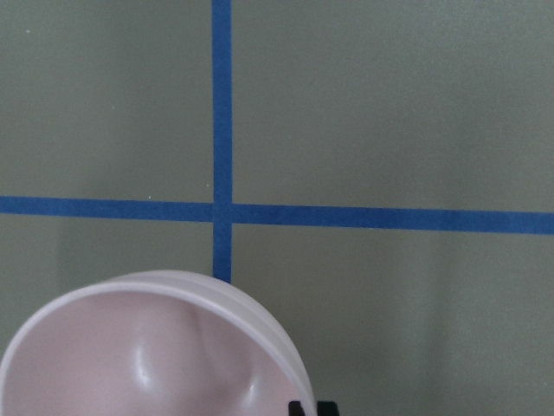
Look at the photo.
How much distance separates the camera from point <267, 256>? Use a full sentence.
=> Point <267, 256> sits 20.4 centimeters from the camera.
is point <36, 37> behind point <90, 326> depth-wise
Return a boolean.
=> True
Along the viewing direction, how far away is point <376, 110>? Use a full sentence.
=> Point <376, 110> is at a depth of 19.1 centimeters.
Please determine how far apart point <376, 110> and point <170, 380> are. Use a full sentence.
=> Going straight from point <376, 110> to point <170, 380> covers 16.6 centimeters.
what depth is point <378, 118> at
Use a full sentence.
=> Along the camera's viewing axis, point <378, 118> is 19.1 centimeters out.
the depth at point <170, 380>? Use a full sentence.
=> In camera coordinates, point <170, 380> has a depth of 19.6 centimeters.
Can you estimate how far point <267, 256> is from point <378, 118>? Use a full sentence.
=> The estimated distance from point <267, 256> to point <378, 118> is 8.7 centimeters.
